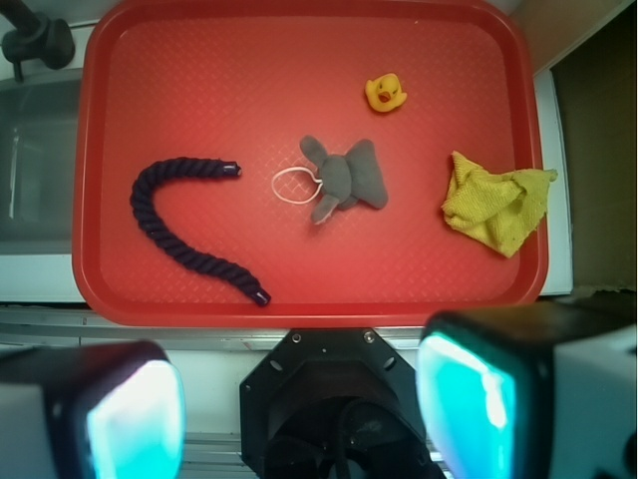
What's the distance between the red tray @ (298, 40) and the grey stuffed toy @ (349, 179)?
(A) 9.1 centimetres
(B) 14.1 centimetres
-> (B)
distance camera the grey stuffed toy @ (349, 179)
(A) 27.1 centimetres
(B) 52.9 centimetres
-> (A)
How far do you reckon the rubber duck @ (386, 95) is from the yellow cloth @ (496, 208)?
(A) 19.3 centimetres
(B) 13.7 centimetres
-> (B)
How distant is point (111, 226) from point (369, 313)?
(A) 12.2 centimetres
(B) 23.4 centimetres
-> (B)
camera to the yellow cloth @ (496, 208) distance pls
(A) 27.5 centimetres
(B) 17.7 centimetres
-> (A)
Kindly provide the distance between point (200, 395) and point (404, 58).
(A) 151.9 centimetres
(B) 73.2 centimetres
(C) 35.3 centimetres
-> (C)
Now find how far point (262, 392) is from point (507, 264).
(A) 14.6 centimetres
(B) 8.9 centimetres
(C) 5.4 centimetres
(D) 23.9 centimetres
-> (D)
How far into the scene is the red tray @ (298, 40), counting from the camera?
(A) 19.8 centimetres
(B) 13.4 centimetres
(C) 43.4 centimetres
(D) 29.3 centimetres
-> (D)
